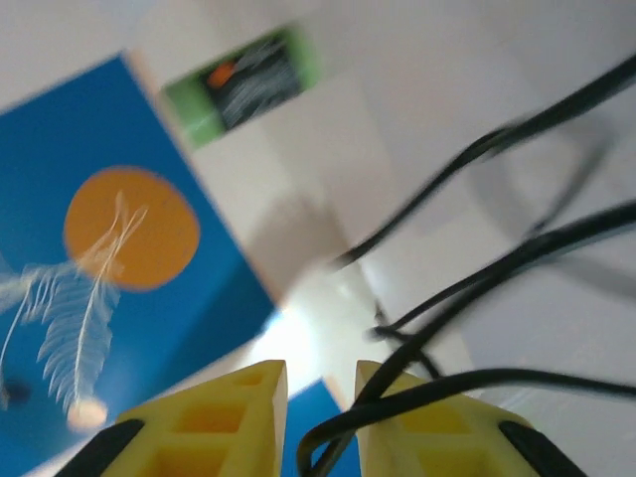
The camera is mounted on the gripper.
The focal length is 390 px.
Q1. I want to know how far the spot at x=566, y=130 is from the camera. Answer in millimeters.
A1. 118 mm

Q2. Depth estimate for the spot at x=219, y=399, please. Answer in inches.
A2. 2.8 in

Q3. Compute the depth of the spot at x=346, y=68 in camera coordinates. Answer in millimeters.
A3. 236 mm

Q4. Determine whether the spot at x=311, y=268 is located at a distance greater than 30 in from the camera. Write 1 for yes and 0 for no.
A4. 0

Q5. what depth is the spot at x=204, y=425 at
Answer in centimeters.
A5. 7.3 cm

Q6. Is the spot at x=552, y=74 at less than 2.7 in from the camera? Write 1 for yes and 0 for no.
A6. 0

